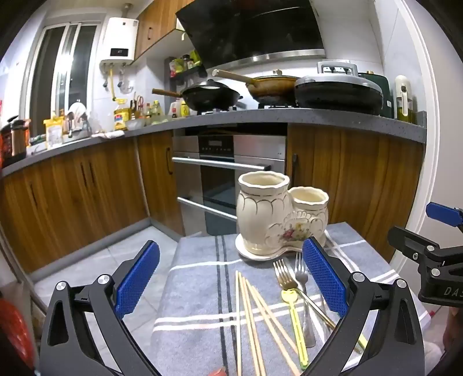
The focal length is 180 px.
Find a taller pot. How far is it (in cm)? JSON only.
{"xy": [264, 199], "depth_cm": 26.2}
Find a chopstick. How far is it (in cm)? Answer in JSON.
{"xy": [253, 290], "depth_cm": 24.9}
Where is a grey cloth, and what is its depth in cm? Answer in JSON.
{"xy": [193, 337], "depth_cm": 16.9}
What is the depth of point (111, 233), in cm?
106.9
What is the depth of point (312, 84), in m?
0.366
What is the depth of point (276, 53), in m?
0.830
